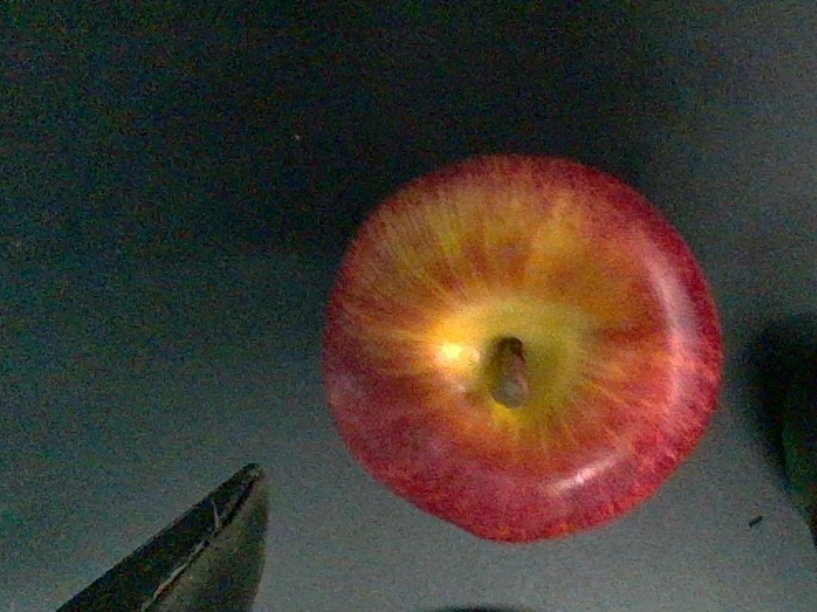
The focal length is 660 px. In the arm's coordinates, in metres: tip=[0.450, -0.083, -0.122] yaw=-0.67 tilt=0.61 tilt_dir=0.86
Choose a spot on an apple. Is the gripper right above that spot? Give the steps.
Apple: at (523, 353)
Where the gripper would land: (528, 482)
Gap right in the picture ≈ -0.002 m
Gap up in the picture ≈ 0.022 m
Picture right, in the arm's axes = (cos(yaw), sin(yaw)) = (cos(-0.67), sin(-0.67)) = (0.784, -0.621)
Picture up, in the arm's axes = (-sin(yaw), cos(yaw)) = (0.621, 0.784)
Move = gap right · picture right + gap up · picture up = -0.002 · (0.784, -0.621) + 0.022 · (0.621, 0.784) = (0.012, 0.018) m
Goal = tip + move = (0.450, -0.083) + (0.012, 0.018) = (0.462, -0.065) m
Distance to move = √(0.012² + 0.018²) = 0.022 m
Lined up (within 0.02 m)? 0.022 ≥ 0.02, so no
